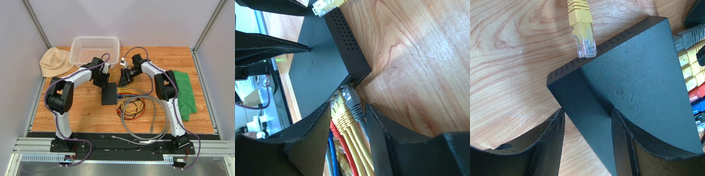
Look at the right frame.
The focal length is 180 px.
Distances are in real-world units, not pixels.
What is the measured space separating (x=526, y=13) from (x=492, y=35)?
0.101 feet

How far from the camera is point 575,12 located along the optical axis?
0.112 metres

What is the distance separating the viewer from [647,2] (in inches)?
5.62

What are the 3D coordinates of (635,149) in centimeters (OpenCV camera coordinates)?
(2.0, 2.5, 7.3)

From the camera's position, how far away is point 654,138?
8.8 centimetres

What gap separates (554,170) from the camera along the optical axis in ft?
0.333

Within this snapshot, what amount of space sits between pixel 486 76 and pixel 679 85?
0.160m

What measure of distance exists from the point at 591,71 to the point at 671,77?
0.068 m

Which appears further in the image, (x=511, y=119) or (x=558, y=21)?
(x=511, y=119)

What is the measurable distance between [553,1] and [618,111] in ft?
0.312

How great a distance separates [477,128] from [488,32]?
88 mm

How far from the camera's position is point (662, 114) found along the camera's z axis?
0.524 ft

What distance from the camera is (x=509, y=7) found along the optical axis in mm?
128

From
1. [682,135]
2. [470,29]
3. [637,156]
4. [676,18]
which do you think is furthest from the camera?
[682,135]

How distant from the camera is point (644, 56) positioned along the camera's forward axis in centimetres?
13.4

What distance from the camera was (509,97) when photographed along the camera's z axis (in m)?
0.156

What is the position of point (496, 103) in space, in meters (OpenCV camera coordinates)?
(-0.080, 0.013, 0.156)

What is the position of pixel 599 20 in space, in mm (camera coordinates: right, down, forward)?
(9, -53, 142)

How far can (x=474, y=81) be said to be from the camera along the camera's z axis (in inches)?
5.72

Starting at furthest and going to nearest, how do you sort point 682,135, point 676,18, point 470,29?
point 682,135, point 676,18, point 470,29

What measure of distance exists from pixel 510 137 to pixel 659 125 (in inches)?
5.64

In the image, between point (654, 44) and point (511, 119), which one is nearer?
point (654, 44)

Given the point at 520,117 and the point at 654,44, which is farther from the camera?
the point at 520,117
